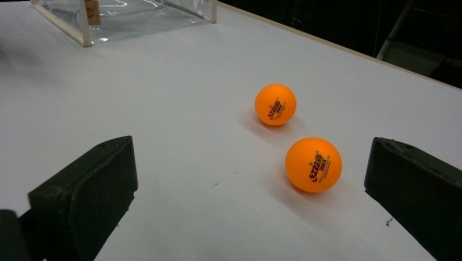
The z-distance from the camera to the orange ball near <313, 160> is 15.7 centimeters.
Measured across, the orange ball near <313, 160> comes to 3.7 centimeters.
